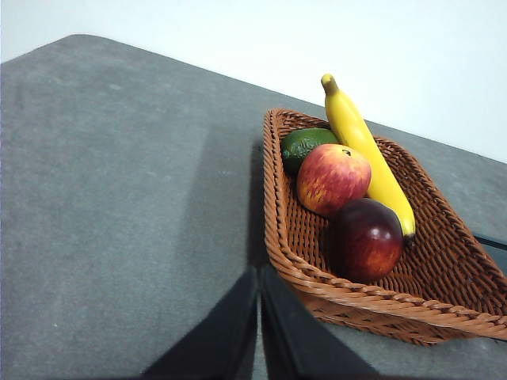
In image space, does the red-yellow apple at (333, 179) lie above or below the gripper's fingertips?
above

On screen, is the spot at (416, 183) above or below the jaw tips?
above

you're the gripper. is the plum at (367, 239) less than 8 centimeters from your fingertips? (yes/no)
no

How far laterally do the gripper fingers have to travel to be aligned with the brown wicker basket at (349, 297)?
right by 5.2 centimeters

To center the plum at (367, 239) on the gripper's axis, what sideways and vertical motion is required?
right by 8.1 centimeters and down by 5.9 centimeters

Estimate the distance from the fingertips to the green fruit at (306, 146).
28.7 centimeters

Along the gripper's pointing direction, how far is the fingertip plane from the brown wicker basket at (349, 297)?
7.3 centimeters

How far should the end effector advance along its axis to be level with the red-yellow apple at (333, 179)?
21.1 centimeters

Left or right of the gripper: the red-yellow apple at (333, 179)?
right

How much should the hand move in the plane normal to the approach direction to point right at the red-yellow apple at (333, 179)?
right by 6.7 centimeters and down by 3.6 centimeters

